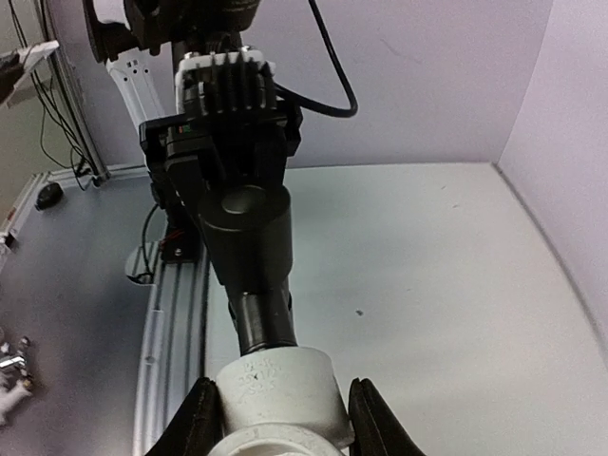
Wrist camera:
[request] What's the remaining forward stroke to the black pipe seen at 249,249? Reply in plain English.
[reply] The black pipe seen at 249,249: 2.4 centimetres.
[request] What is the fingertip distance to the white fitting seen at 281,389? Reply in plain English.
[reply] Close to 2.0 centimetres.
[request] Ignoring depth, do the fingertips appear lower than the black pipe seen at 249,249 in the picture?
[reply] Yes.
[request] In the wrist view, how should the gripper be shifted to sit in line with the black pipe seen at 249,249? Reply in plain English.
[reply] The move is 1.7 centimetres left and 3.8 centimetres up.
